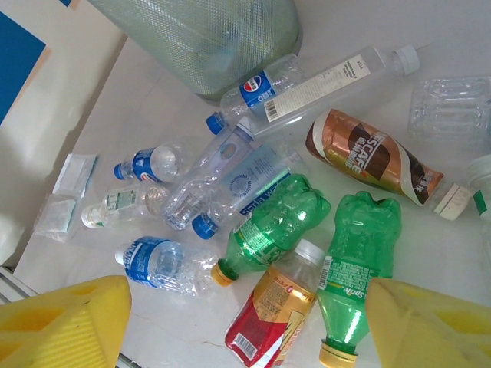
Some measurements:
the white cap near (406, 60) lateral side vs the fingertips ... right
the brown coffee bottle near (376, 158) from gripper fingertips ... 24.5 centimetres
up/down move to align with the white cap near (406, 60) (tool frame) ... 4.6 centimetres up
forward gap from the jaw tips along the approach axis to the white cap near (406, 60) ... 29.5 centimetres
